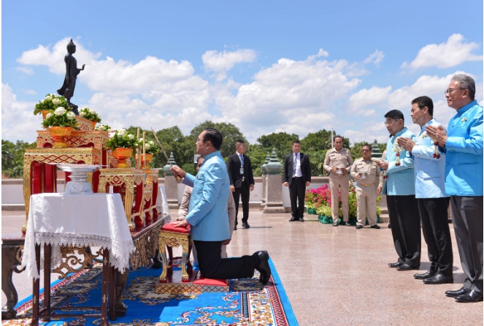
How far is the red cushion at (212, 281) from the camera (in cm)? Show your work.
Edges: (193, 281), (228, 283)
Actual size ≈ 34.7 cm
Apparent size = √((228 − 193)² + (283 − 281)²) = 35 px
Focal length ≈ 440 px
Depth = focal length × actual size ÷ apparent size = 440 × 34.7 ÷ 35 = 436.2 cm
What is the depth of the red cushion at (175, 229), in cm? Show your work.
Edges: (162, 227), (190, 231)
Actual size ≈ 27.8 cm
Apparent size = √((190 − 162)² + (231 − 227)²) = 28 px
Depth = focal length × actual size ÷ apparent size = 440 × 27.8 ÷ 28 = 436.9 cm
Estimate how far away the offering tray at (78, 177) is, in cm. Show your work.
Edges: (57, 166), (100, 166)
Actual size ≈ 34.1 cm
Apparent size = 100 − 57 = 43 px
Depth = focal length × actual size ÷ apparent size = 440 × 34.1 ÷ 43 = 348.9 cm
